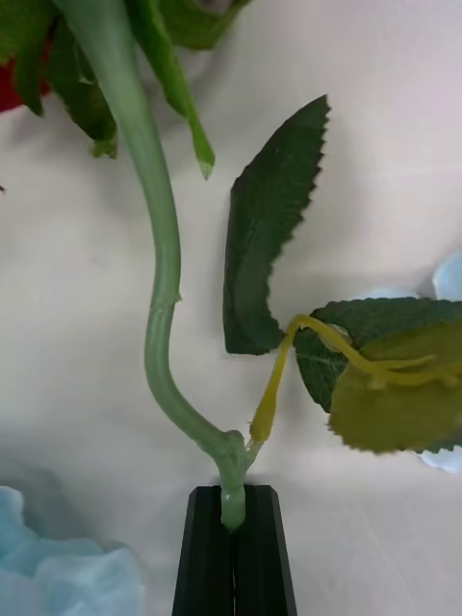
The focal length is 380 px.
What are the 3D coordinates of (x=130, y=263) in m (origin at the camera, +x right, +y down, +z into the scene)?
(-0.023, -0.011, 0.092)

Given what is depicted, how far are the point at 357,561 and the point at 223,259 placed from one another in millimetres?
91

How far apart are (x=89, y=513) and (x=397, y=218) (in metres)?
0.115

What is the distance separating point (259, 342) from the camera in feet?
0.297

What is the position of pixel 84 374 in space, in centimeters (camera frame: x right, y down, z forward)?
(-3.7, 1.7, 9.9)

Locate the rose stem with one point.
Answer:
(159, 280)

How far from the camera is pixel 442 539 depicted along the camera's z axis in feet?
0.324

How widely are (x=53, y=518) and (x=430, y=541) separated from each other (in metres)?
0.107

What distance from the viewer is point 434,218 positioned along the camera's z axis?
82 mm

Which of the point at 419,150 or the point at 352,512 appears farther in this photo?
the point at 352,512

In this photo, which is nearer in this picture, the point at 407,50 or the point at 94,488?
the point at 407,50

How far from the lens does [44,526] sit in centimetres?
11.3

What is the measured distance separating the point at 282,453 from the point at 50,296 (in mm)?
72

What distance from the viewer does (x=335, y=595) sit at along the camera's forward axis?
4.17 inches

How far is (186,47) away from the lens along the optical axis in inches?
3.17

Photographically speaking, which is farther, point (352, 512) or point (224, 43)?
point (352, 512)

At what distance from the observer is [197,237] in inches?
3.48

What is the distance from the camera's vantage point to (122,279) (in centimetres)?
9.3
